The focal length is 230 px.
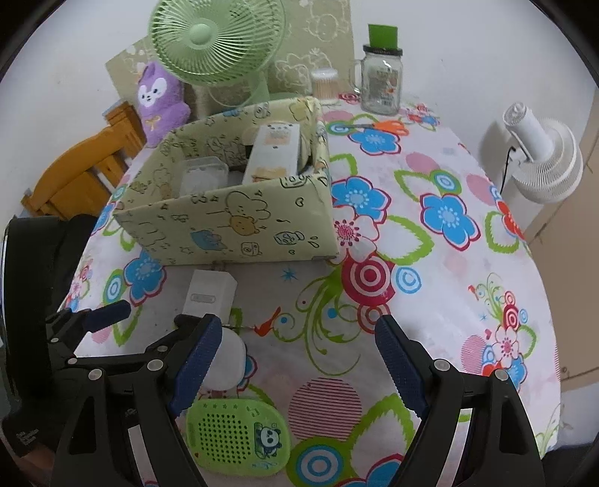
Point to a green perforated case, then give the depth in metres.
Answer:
[240,436], 0.137 metres

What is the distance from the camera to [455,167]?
0.27 m

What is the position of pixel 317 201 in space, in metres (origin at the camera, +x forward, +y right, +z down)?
(0.146, 0.013, -0.036)

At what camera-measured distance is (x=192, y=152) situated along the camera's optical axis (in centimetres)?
26.6

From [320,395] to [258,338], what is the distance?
0.07m

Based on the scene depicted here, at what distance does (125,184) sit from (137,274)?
0.27 m

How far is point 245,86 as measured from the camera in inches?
16.66

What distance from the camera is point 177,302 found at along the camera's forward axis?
0.22 meters

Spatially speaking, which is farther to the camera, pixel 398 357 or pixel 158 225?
pixel 158 225

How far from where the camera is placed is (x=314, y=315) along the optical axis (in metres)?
0.19

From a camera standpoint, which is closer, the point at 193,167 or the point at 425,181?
the point at 193,167

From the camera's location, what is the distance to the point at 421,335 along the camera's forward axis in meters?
0.17

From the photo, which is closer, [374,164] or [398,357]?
[398,357]

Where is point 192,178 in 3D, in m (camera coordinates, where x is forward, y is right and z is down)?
(0.227, -0.117, -0.086)

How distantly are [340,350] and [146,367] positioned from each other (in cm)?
14.6

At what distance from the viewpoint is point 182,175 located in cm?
26.1

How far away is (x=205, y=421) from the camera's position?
0.14 metres

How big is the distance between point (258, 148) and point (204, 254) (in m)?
0.11
